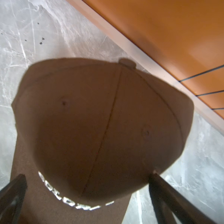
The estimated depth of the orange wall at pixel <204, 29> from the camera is 6.0 in.
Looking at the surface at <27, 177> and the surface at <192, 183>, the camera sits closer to the surface at <27, 177>.
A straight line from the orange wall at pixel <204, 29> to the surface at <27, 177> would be 10.2 in long.
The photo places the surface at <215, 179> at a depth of 8.9 in.
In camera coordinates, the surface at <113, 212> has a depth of 6.8 in.
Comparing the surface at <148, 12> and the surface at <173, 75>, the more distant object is the surface at <173, 75>.
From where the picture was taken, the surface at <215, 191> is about 8.8 in away.
